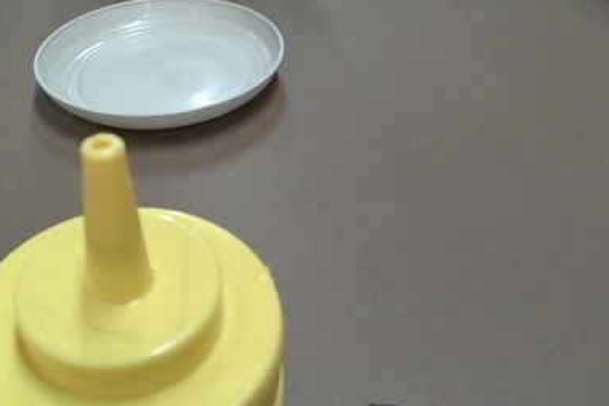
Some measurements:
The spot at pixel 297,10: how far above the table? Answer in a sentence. It's 0.000 m up.
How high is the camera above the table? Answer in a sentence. It's 0.257 m up.
